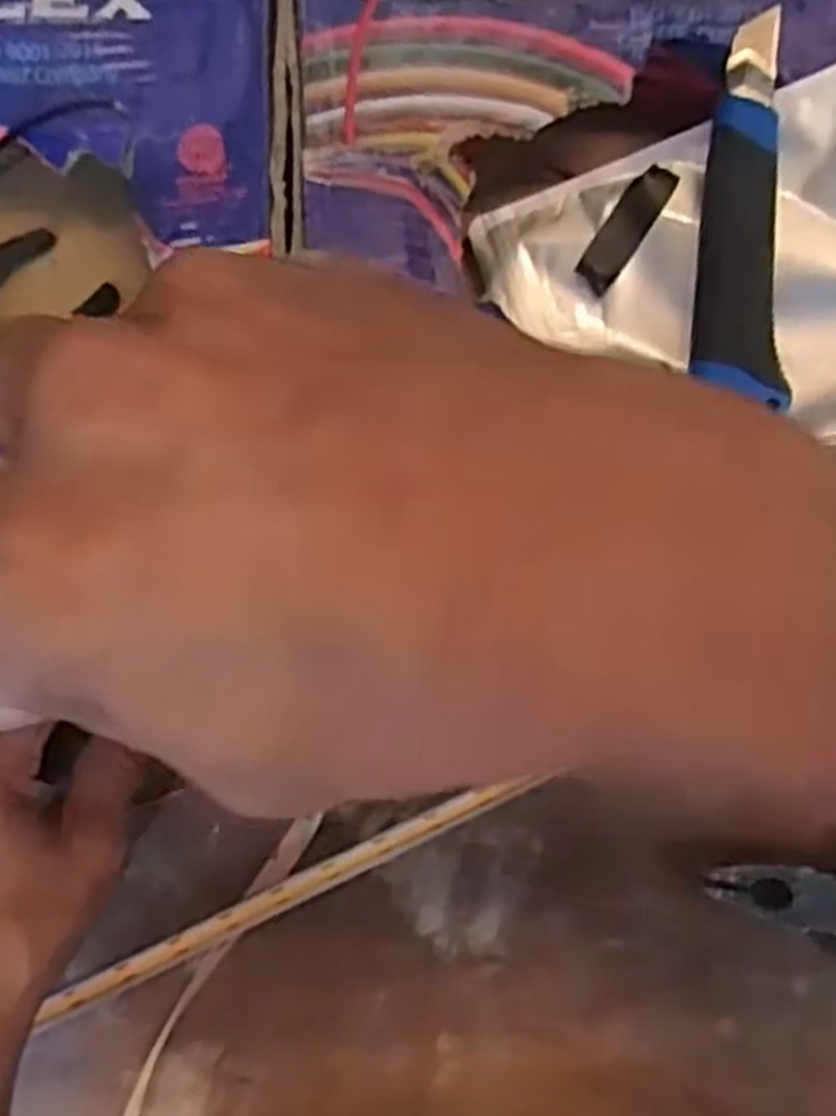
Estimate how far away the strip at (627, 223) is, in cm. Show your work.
Edge pixels: (664, 168), (587, 286)
Real size ≈ 6.2 cm
Size in the image = √((664 - 587)² + (286 - 168)²) = 141 px
Focal length ≈ 1000 px
Depth = focal length · real size / size in the image = 1000 · 6.2 / 141 = 44.0 cm
